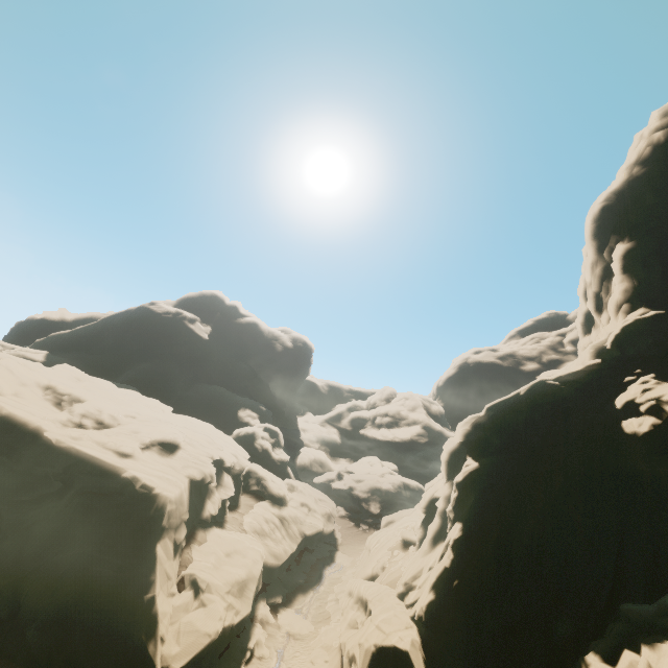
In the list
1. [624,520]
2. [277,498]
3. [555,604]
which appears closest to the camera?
[555,604]

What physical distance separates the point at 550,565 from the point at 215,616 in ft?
57.1

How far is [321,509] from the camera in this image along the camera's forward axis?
3897 centimetres

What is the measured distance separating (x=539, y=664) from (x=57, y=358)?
194 feet

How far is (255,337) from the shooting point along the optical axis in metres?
77.0

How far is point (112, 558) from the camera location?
1766 cm

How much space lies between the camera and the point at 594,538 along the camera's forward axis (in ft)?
47.5

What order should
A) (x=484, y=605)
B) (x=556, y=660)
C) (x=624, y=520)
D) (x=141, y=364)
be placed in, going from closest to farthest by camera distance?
1. (x=556, y=660)
2. (x=624, y=520)
3. (x=484, y=605)
4. (x=141, y=364)

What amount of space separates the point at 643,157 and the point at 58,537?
43.7 metres

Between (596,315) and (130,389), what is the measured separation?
51.1 metres

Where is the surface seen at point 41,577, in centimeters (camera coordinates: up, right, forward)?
(-1173, -1409, 1608)

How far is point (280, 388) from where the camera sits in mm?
73688

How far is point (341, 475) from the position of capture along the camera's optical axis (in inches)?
2259

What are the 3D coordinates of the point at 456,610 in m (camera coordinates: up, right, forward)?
(-13.30, 5.91, 16.09)

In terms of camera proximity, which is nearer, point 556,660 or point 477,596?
point 556,660

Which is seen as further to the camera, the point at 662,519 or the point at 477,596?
the point at 477,596

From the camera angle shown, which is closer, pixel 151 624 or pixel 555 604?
pixel 555 604

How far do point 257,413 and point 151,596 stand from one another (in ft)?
124

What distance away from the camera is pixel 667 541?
13.3m

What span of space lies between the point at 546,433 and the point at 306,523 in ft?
84.6

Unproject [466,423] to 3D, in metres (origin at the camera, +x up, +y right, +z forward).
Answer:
(-5.67, 8.39, 21.22)

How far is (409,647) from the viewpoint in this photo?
52.4 feet

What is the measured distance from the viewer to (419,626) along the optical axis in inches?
699
